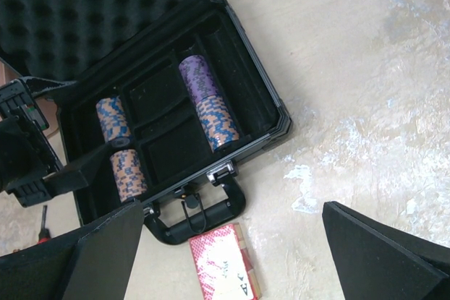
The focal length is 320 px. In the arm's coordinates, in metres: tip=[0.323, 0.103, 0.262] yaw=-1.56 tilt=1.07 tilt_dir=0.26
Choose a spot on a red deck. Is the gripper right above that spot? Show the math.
Red deck: at (223, 263)
Going straight down, the gripper lands at: (320, 214)
Gap right in the image ≈ -0.115 m
Gap up in the image ≈ -0.056 m
Image right, in the arm's axes = (cos(yaw), sin(yaw)) = (cos(-1.56), sin(-1.56)) = (0.011, -1.000)
Image up, in the arm's axes = (-sin(yaw), cos(yaw)) = (1.000, 0.011)
Move = gap right × image right + gap up × image up = -0.115 × (0.011, -1.000) + (-0.056) × (1.000, 0.011) = (-0.057, 0.114) m
Goal = tip + move = (0.323, 0.103) + (-0.057, 0.114) = (0.266, 0.217) m
Length of the move = √((-0.057)² + 0.114²) = 0.127 m
Lined up (within 0.02 m)? 0.127 ≥ 0.02, so no
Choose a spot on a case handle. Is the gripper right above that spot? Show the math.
Case handle: at (197, 217)
Going straight down, the gripper lands at: (320, 214)
Gap right in the image ≈ -0.150 m
Gap up in the image ≈ -0.002 m
Image right, in the arm's axes = (cos(yaw), sin(yaw)) = (cos(-1.56), sin(-1.56)) = (0.011, -1.000)
Image up, in the arm's axes = (-sin(yaw), cos(yaw)) = (1.000, 0.011)
Move = gap right × image right + gap up × image up = -0.150 × (0.011, -1.000) + (-0.002) × (1.000, 0.011) = (-0.004, 0.150) m
Goal = tip + move = (0.323, 0.103) + (-0.004, 0.150) = (0.319, 0.253) m
Length of the move = √((-0.004)² + 0.150²) = 0.150 m
Lined up (within 0.02 m)? 0.150 ≥ 0.02, so no
